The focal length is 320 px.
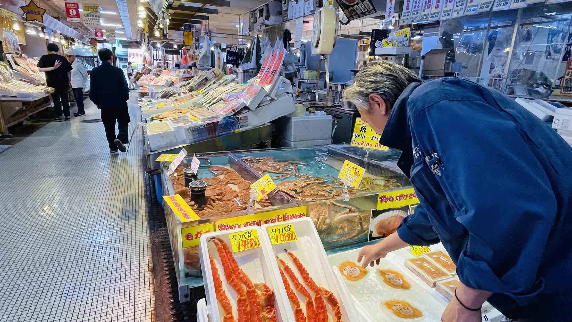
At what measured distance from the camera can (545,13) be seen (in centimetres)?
416

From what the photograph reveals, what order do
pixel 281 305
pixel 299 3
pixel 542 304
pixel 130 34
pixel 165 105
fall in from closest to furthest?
1. pixel 542 304
2. pixel 281 305
3. pixel 165 105
4. pixel 299 3
5. pixel 130 34

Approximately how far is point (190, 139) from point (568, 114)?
3.41 metres

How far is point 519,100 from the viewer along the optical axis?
3.07 metres

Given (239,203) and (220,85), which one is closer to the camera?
(239,203)

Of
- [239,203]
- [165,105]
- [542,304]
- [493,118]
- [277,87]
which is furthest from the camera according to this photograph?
[165,105]

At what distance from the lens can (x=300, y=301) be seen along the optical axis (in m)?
1.35

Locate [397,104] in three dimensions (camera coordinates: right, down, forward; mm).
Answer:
(360, -181, 1035)

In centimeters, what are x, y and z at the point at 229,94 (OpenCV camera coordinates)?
(-79, -94, 449)

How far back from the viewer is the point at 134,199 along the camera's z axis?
3.92m

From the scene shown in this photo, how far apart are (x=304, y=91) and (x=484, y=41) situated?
3702mm

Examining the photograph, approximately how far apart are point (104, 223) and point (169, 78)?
7.43 meters

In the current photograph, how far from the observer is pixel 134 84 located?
1505 cm

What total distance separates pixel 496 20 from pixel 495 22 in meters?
0.03

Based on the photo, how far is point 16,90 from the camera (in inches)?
276

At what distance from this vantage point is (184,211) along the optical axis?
1675 mm

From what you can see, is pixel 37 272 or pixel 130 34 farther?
pixel 130 34

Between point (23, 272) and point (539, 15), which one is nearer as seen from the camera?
point (23, 272)

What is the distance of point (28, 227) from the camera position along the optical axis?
313cm

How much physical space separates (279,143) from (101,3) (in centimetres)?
1328

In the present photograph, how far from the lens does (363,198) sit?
2006 millimetres

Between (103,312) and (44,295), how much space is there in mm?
520

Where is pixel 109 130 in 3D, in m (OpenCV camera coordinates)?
(-3.14, -0.55, 5.69)
